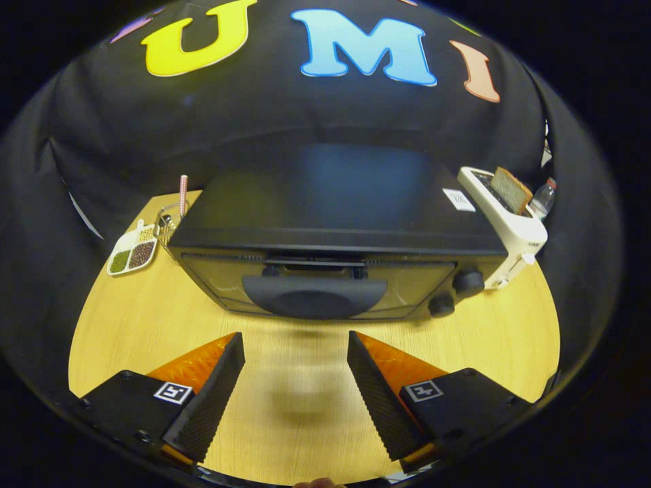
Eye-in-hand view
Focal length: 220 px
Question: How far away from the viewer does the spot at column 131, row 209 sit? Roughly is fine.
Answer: 19 inches

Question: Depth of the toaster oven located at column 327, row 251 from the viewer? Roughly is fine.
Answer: 6 inches

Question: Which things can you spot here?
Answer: I can see a black oven, a white toaster with a slice of bread, a white divided dish, colorful letters on dark fabric, a wooden table and a pair of gripper jaws.

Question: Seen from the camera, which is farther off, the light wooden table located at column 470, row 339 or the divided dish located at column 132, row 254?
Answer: the divided dish

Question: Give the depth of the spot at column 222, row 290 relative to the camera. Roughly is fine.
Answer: 9 inches

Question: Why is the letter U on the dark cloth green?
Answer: The letter U is actually yellow, not green.

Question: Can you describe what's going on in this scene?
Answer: A wide-angle view looks past two gripper jaws toward a kitchen-like setup on a tabletop. A dark oven sits in the middle, with a toaster on one side and a small sectioned dish on the other. Behind it all hangs dark fabric decorated with colorful letters.

